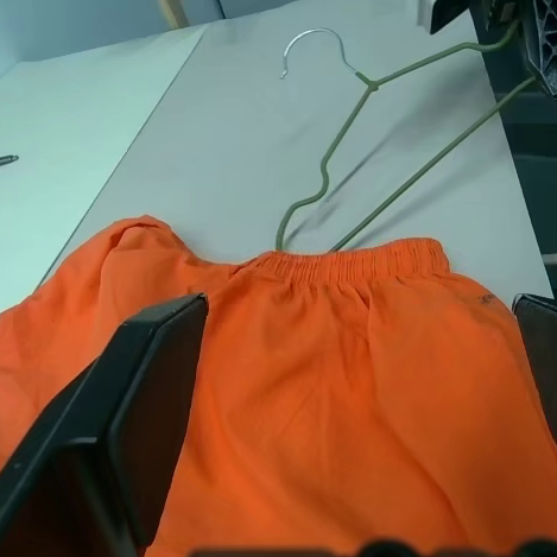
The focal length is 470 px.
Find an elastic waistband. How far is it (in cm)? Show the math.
Position in the image: (405, 258)
Edge pixels: (263, 269), (444, 254)
Size in the image = √((444 - 263)² + (269 - 254)²) = 182 px
Physical size ≈ 11.5 cm
Depth = focal length · physical size / size in the image = 470 · 11.5 / 182 = 29.7 cm
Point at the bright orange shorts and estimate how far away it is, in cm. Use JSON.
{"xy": [366, 410], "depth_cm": 23.2}
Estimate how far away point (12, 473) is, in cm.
5.8
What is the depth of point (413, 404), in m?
0.23
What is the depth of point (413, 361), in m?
0.24
